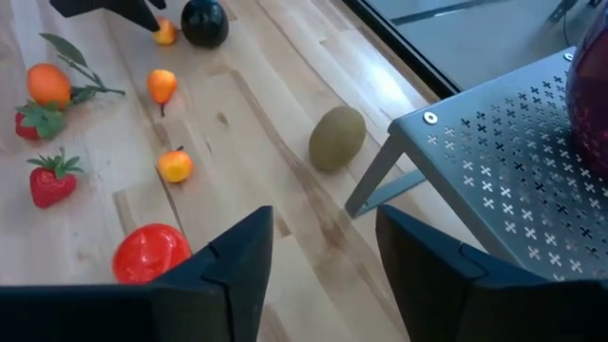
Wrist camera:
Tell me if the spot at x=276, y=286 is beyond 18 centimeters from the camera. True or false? True
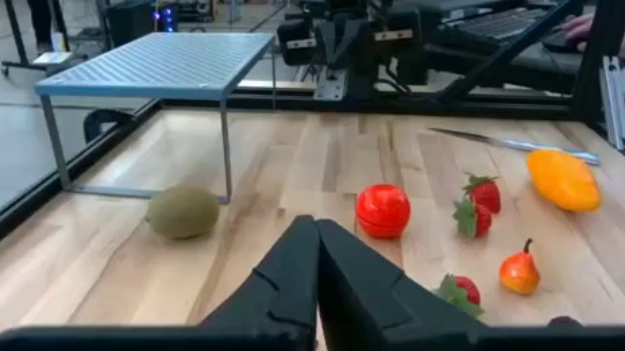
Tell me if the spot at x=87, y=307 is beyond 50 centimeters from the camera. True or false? False
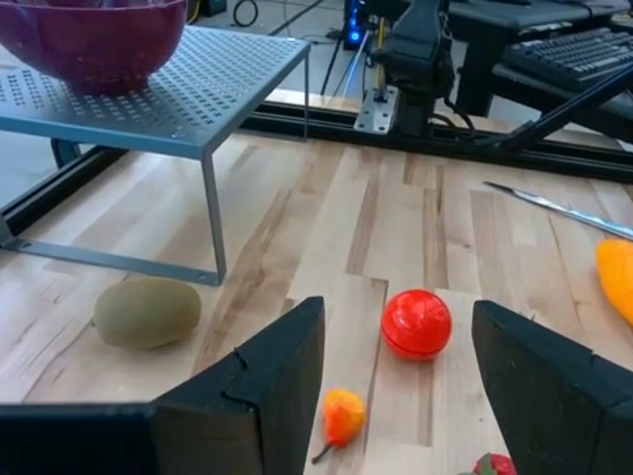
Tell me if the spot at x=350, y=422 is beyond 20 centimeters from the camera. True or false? True
